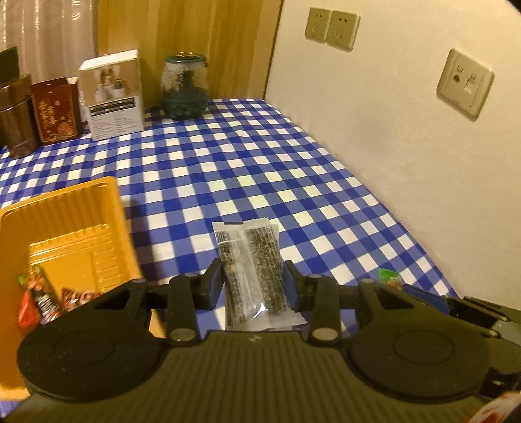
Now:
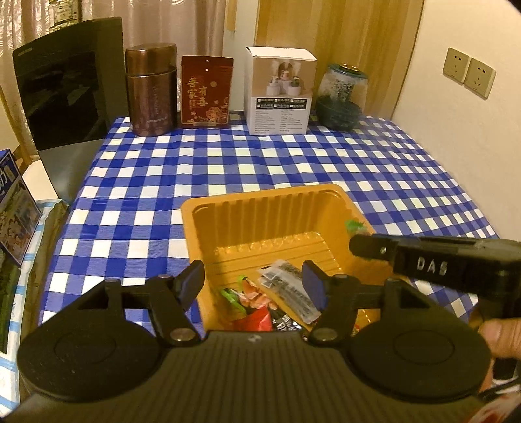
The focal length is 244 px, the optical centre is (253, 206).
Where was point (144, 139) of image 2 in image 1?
[16, 161]
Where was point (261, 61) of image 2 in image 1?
[85, 73]
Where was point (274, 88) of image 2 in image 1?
[101, 95]
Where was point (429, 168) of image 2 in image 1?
[289, 140]
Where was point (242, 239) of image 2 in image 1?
[45, 236]
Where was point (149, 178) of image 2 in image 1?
[8, 195]
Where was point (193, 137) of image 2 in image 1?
[48, 153]
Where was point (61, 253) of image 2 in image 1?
out of view
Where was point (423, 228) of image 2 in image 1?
[241, 208]
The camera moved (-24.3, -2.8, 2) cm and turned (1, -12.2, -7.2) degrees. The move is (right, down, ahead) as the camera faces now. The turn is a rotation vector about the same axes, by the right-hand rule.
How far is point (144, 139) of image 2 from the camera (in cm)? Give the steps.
Same point in image 1: (16, 161)
Lens distortion: too large to triangulate
Depth ~ 46.7 cm
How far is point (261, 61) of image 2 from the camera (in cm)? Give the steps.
Same point in image 1: (85, 73)
Lens distortion: too large to triangulate
Depth ~ 40.6 cm
